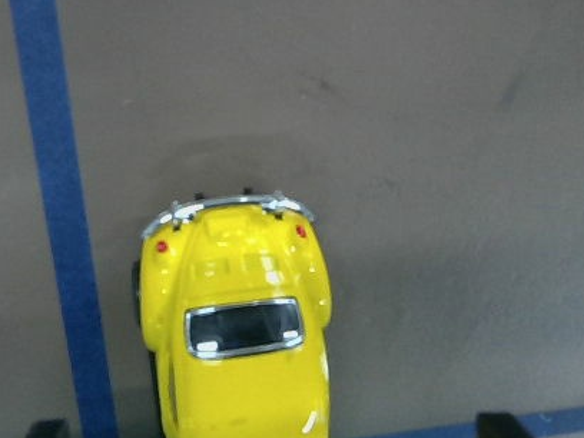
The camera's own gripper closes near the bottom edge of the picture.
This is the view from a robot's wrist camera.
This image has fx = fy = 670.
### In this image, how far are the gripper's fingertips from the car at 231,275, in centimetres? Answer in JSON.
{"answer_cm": 4.1}

